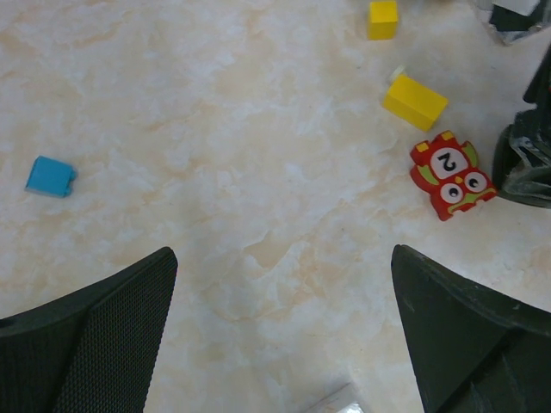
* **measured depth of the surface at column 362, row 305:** 31.1 cm
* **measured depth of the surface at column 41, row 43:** 41.3 cm
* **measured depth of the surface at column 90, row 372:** 8.4 cm
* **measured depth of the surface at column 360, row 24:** 38.0 cm
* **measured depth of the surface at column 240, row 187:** 34.8 cm
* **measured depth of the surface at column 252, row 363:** 30.8 cm
